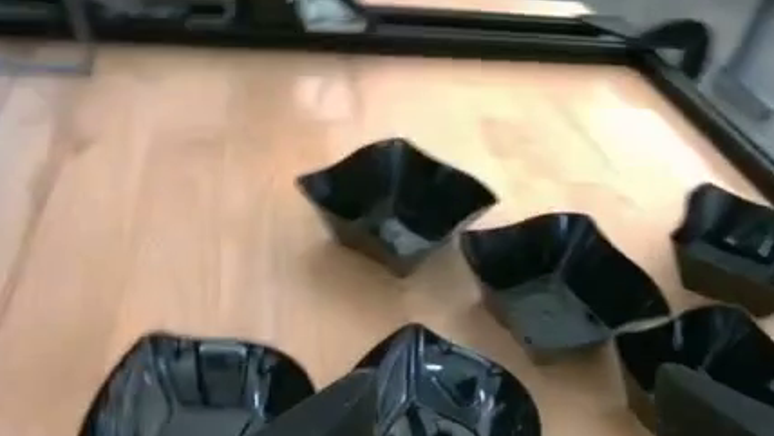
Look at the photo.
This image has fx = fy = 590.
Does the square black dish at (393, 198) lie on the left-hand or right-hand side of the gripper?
Left

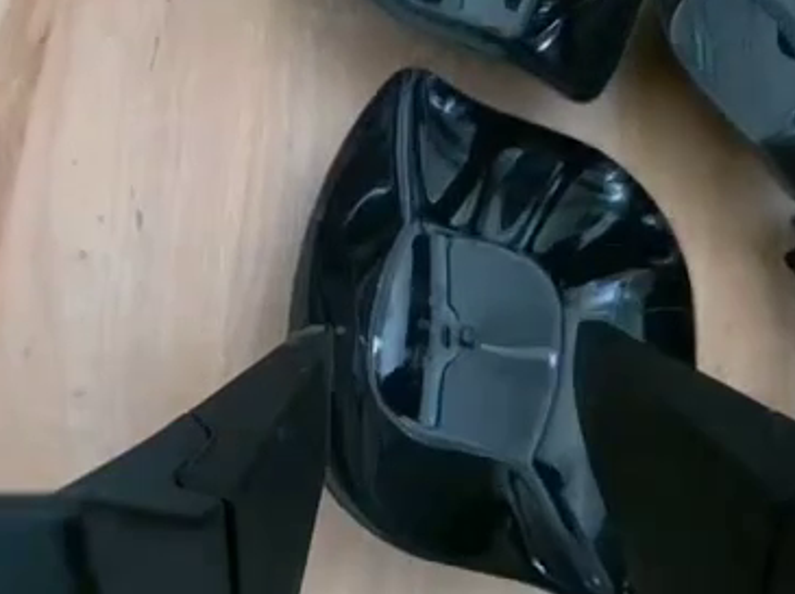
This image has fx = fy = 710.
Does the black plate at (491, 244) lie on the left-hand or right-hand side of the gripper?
Right

